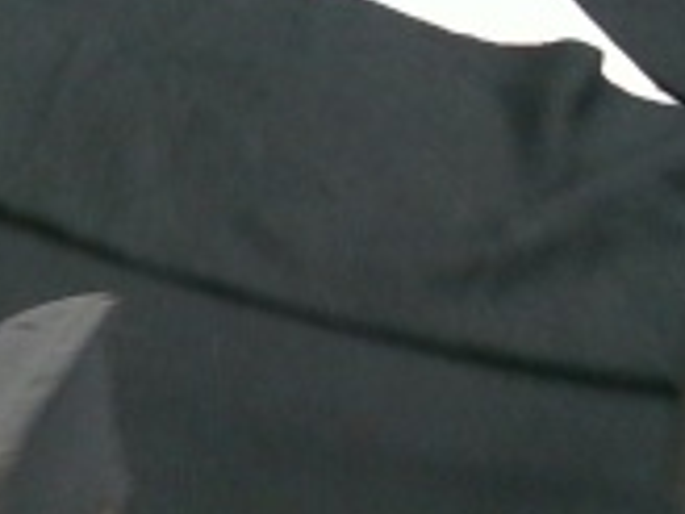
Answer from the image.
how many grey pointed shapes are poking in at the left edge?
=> There is one.
How much distance separates the camera from the spot at pixel <365, 269>? (in metres)
=> I'd estimate 0.207 m.
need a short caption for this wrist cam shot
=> Close-up of dark fabric with a seam-like line
Is the spot at pixel <528, 407> further back in the scene than the spot at pixel <252, 202>?
=> no
Which one is more in the foreground, the spot at pixel <277, 357> or the spot at <269, 169>?
=> The spot at pixel <277, 357>, it seems.
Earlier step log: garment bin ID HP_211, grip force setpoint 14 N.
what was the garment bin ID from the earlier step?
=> HP_211
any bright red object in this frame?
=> No, nothing red is visible.
The spot at pixel <340, 165> is how far from the camera? (in metres)
=> I'd say 0.229 m.
